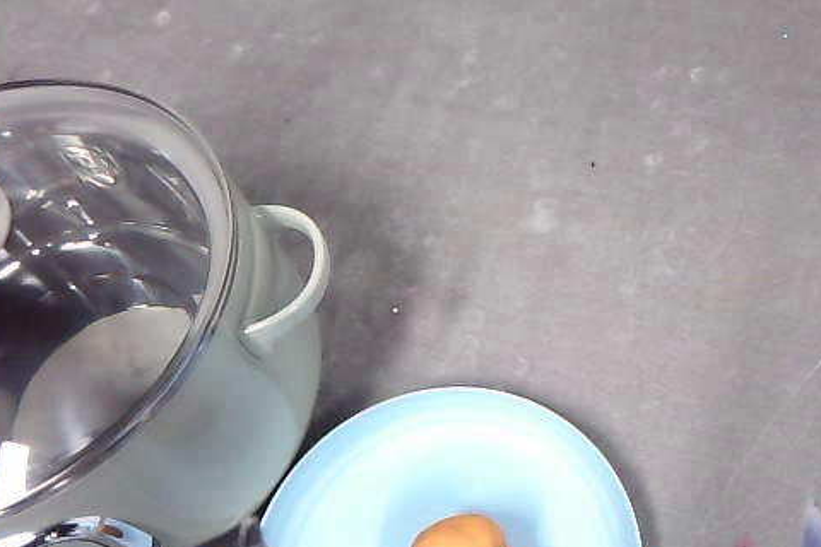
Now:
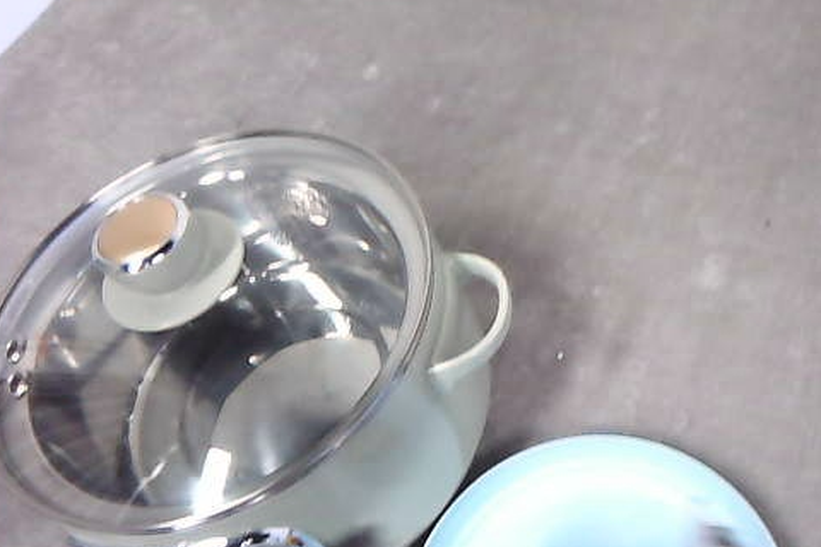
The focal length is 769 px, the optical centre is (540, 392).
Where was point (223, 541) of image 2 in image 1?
[25, 537]
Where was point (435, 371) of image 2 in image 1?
[248, 333]
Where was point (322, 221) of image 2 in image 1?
[110, 180]
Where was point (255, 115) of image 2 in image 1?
[32, 69]
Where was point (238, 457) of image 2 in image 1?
[40, 445]
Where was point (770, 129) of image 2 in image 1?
[589, 69]
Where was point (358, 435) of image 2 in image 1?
[166, 406]
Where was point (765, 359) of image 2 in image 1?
[599, 299]
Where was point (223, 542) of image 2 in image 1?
[25, 538]
